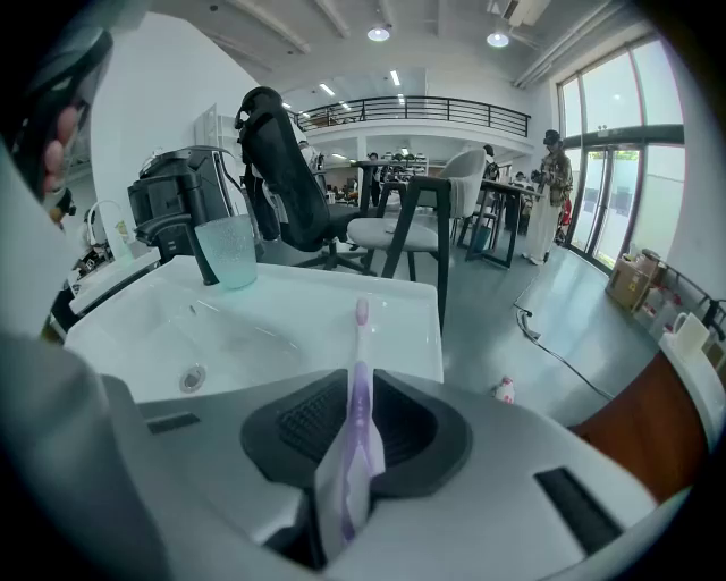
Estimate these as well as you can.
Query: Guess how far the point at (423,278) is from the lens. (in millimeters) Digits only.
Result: 1220
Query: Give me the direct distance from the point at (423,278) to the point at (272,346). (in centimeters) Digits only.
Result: 121.0
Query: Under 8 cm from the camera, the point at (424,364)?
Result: Nope.
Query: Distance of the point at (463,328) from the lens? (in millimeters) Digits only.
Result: 787
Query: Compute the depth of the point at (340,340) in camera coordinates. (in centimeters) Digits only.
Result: 15.0
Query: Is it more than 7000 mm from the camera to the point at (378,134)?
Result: Nope.
